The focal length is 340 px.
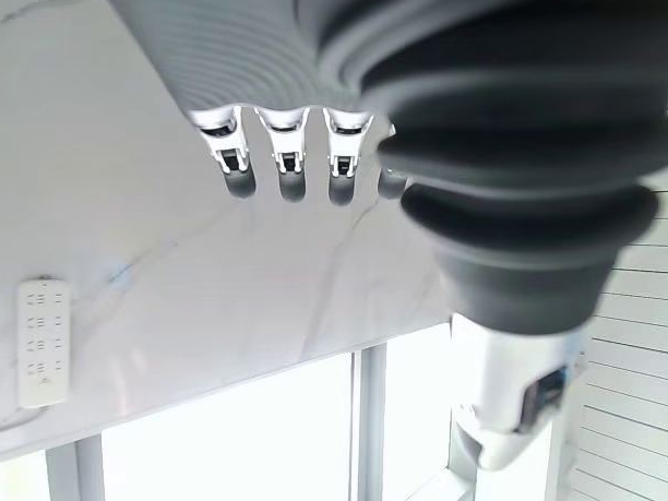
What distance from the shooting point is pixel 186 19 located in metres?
0.064

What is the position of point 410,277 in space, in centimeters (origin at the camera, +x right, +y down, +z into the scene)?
(27.2, 9.7, 120.6)

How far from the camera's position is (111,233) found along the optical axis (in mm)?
654

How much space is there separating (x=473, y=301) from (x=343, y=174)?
121mm

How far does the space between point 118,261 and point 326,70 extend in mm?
722

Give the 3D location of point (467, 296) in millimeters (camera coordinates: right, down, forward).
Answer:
(30, 10, 75)

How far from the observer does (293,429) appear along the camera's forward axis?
1.319 m

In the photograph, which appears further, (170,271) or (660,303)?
(660,303)

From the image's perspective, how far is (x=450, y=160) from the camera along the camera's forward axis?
5.8 centimetres

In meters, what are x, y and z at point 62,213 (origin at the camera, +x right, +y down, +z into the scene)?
(-0.469, -0.063, 0.611)

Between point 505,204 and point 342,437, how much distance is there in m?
1.659

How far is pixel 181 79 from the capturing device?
0.256 ft

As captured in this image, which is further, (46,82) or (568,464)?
(568,464)

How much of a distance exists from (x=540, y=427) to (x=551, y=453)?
187.1 cm

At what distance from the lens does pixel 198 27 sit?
65 mm

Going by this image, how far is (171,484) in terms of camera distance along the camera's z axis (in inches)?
41.23

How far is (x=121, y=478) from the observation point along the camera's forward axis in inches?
37.97

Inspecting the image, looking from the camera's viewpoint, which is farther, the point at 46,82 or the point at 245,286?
the point at 245,286

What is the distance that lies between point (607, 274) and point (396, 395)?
5.875 feet

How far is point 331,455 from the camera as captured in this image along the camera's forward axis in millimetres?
1460

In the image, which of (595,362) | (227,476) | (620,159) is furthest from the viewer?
(595,362)

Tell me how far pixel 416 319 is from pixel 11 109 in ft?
3.809

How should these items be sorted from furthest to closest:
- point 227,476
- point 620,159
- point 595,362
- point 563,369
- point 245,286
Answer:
point 595,362 > point 227,476 > point 245,286 > point 563,369 > point 620,159
